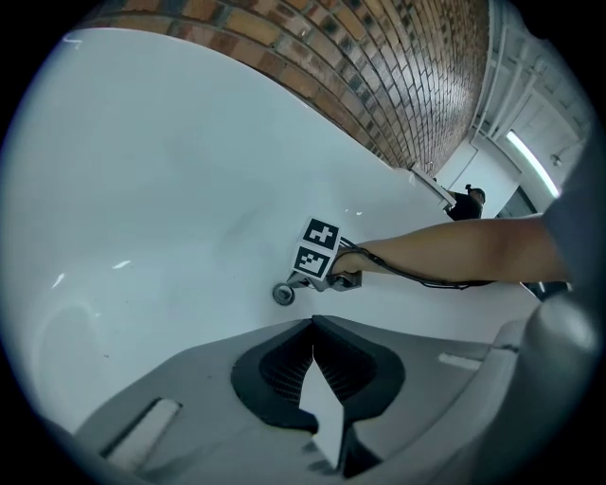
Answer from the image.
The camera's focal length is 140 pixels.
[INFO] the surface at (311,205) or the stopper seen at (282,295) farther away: The surface at (311,205).
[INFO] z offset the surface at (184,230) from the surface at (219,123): 3 inches.
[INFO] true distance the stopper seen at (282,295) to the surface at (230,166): 13 inches.
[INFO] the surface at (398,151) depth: 28 inches.
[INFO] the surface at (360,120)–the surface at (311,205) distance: 16 inches.
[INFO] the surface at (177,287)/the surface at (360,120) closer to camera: The surface at (177,287).
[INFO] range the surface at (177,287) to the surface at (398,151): 48 inches.
